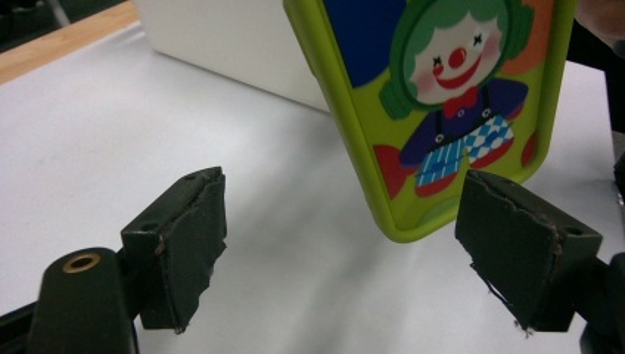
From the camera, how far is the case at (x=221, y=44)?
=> 27.1 centimeters
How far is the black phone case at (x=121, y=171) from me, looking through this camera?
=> This image doesn't seem to have a black phone case in it.
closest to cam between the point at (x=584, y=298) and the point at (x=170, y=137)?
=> The point at (x=584, y=298)
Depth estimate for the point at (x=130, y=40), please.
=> 34.1 centimeters
